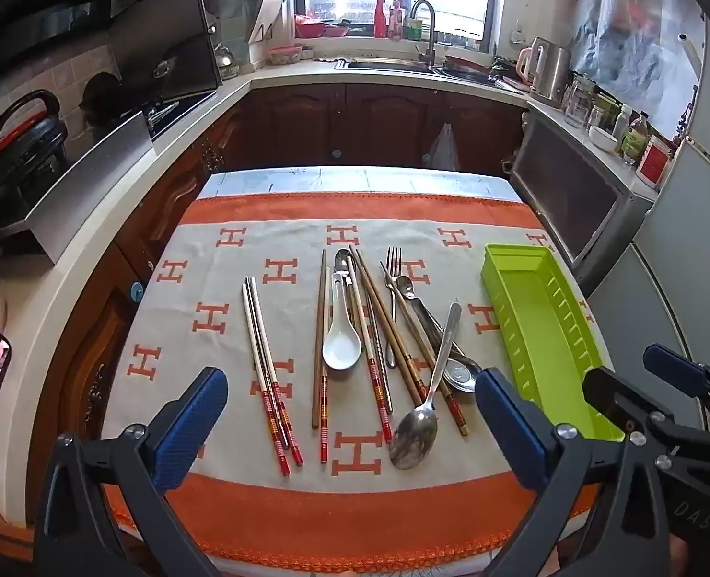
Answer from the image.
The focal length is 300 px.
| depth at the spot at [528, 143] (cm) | 92 |
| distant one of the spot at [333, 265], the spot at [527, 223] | spot at [527, 223] |
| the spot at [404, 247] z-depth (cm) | 42 |
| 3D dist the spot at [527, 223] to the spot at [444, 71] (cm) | 99 |
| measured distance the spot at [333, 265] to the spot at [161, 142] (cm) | 49 |
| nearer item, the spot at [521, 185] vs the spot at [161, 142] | spot at [161, 142] |
